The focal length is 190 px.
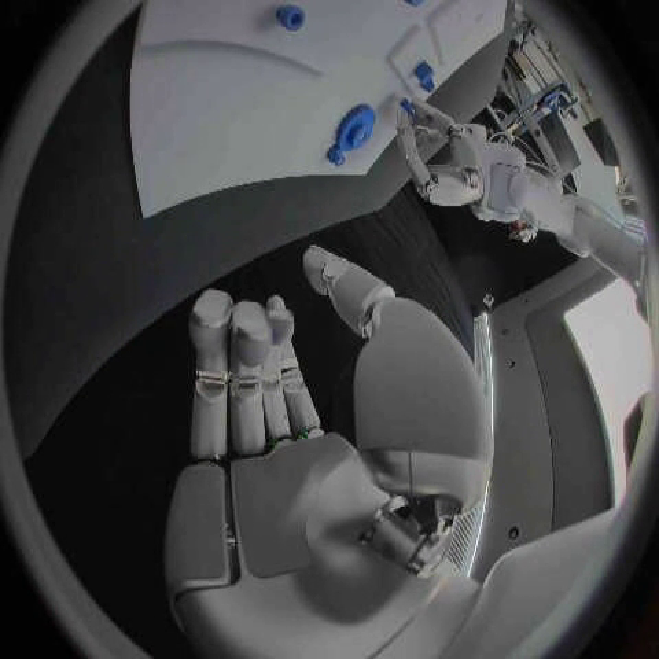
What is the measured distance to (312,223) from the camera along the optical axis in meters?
0.412

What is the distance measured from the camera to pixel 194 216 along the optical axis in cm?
15.7

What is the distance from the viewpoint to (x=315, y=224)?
1.420 feet

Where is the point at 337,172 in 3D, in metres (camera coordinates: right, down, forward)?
(0.022, -0.217, 0.277)

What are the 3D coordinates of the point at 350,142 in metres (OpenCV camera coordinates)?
(0.036, -0.200, 0.199)

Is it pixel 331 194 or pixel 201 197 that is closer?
pixel 201 197

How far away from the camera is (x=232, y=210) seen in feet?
0.653

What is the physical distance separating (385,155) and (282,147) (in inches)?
11.58

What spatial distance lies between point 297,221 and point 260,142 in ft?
0.730

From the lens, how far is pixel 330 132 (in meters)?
0.180

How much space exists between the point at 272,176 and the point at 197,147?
0.346ft

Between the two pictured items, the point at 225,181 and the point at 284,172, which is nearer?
the point at 225,181

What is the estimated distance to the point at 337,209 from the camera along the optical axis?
444 mm

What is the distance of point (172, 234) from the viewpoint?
0.148 m

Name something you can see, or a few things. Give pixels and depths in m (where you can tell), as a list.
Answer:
- disc [352, 131]: 0.183 m
- board [247, 96]

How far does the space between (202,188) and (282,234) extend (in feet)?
0.742

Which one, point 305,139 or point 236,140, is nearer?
point 236,140

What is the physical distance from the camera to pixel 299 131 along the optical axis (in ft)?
0.504
